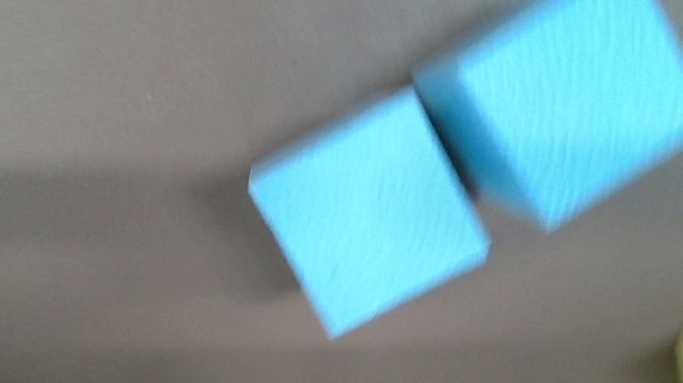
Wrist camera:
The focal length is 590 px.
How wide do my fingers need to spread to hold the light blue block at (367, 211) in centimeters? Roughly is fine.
6 centimeters

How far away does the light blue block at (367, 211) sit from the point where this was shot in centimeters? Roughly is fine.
19 centimeters

